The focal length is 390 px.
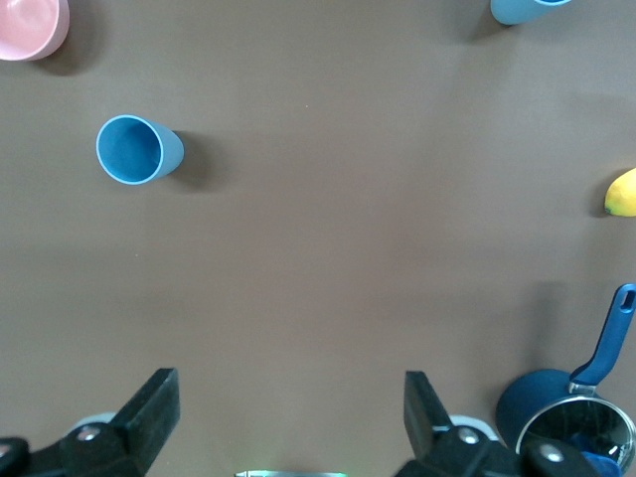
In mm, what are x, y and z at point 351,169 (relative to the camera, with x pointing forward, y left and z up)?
(549, -44, 101)

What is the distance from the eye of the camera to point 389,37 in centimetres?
51.0

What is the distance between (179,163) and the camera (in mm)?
539

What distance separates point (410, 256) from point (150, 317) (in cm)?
41.6

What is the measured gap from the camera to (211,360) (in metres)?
0.619

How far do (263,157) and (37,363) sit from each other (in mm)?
505

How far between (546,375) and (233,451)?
53.1cm

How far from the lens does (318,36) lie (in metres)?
0.511

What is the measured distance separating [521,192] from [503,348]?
0.248m

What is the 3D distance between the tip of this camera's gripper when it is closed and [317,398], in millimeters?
512

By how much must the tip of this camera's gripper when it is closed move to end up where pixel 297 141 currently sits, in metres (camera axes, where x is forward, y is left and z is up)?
(0.377, 0.021, 0.198)

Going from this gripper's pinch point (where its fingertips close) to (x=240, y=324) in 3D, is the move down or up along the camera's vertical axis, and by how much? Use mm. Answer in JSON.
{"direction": "down", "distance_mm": 73}

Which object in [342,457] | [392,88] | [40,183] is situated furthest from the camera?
[342,457]

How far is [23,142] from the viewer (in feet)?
1.789

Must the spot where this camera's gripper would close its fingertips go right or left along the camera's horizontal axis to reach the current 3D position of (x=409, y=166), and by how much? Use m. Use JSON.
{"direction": "right", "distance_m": 0.138}

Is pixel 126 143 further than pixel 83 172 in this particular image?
No

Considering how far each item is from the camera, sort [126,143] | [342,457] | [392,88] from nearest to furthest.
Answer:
[126,143] < [392,88] < [342,457]

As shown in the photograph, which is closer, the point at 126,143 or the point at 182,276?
the point at 126,143

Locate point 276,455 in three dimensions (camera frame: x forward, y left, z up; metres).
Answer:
(0.660, 0.076, -0.372)

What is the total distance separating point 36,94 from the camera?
531 millimetres

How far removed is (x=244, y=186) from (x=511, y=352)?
1.609ft

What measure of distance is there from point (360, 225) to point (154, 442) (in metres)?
0.462

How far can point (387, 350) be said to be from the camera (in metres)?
0.612

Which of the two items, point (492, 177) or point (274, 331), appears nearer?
point (492, 177)

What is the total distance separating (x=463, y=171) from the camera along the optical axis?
1.797ft

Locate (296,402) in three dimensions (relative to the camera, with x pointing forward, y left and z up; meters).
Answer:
(0.635, 0.040, -0.270)

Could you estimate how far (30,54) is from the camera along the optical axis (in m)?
0.468
